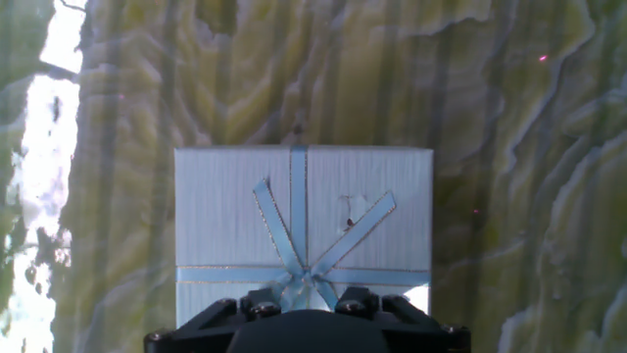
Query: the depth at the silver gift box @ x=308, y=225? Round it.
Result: around 10 inches
